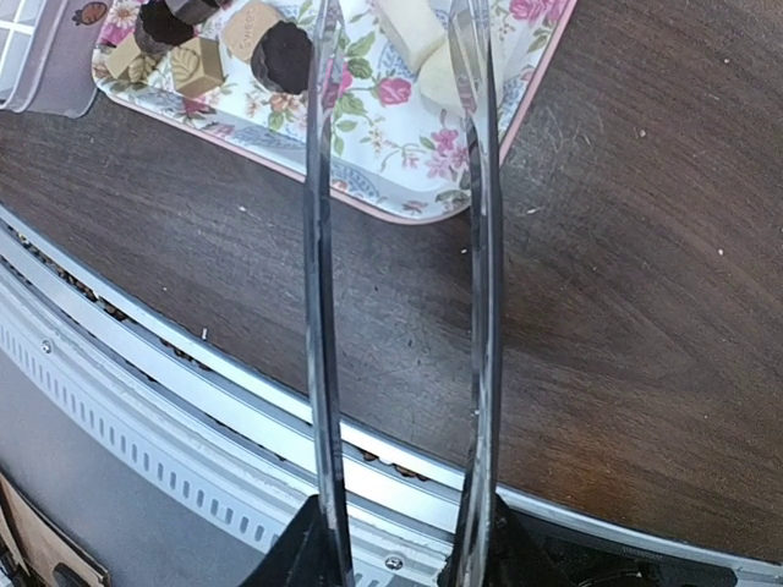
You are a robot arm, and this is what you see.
fingertips—the pink floral tray at x=400, y=162 distance, in m?

about 0.121 m

